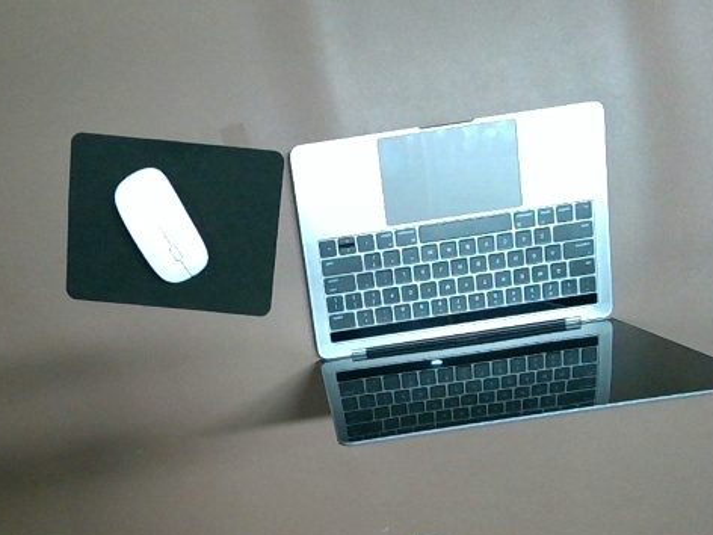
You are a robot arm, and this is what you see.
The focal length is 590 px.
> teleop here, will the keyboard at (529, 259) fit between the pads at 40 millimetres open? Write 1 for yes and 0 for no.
0
